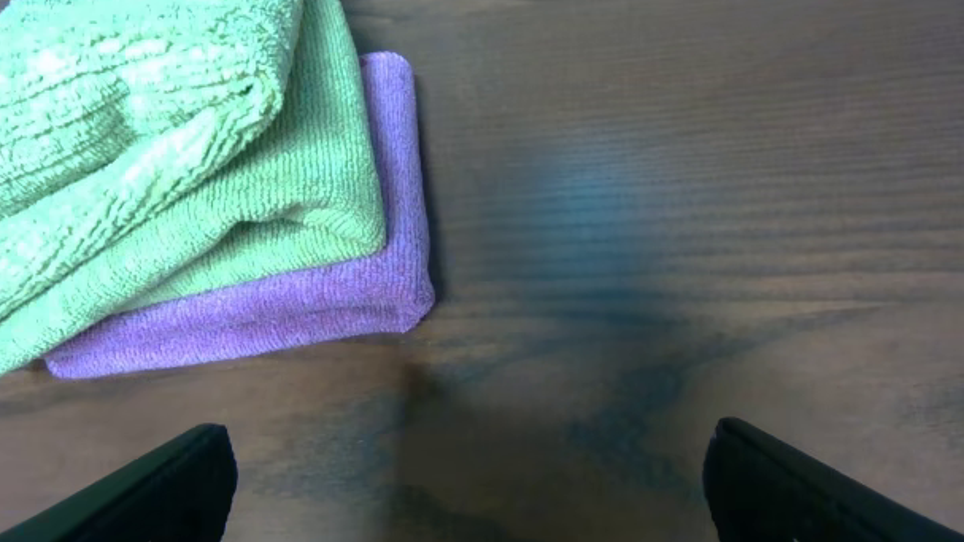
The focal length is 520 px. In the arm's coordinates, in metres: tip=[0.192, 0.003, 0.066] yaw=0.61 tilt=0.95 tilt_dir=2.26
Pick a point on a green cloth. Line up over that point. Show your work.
Green cloth: pixel (281, 215)
Going straight down, the gripper lands at: (482, 483)
Error right in the image ≈ -0.054 m
Error up in the image ≈ 0.067 m
Image right, in the arm's axes = (cos(yaw), sin(yaw)) = (cos(0.61), sin(0.61)) = (0.820, 0.573)
Image up, in the arm's axes = (-sin(yaw), cos(yaw)) = (-0.573, 0.820)
Move = error right * image right + error up * image up = -0.054 * (0.820, 0.573) + 0.067 * (-0.573, 0.820) = (-0.083, 0.024) m
New position = tip + move = (0.192, 0.003) + (-0.083, 0.024) = (0.109, 0.027) m
Distance to move = sqrt((-0.083)^2 + 0.024^2) = 0.086 m
Lined up before moving (within 0.02 m)? 0.086 >= 0.02, so no
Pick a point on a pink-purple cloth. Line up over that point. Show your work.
Pink-purple cloth: pixel (366, 294)
Going straight down, the gripper lands at: (482, 483)
Error right in the image ≈ -0.036 m
Error up in the image ≈ 0.056 m
Image right, in the arm's axes = (cos(yaw), sin(yaw)) = (cos(0.61), sin(0.61)) = (0.820, 0.573)
Image up, in the arm's axes = (-sin(yaw), cos(yaw)) = (-0.573, 0.820)
Move = error right * image right + error up * image up = -0.036 * (0.820, 0.573) + 0.056 * (-0.573, 0.820) = (-0.062, 0.025) m
New position = tip + move = (0.192, 0.003) + (-0.062, 0.025) = (0.130, 0.028) m
Distance to move = sqrt((-0.062)^2 + 0.025^2) = 0.067 m
Lined up before moving (within 0.02 m)? 0.067 >= 0.02, so no
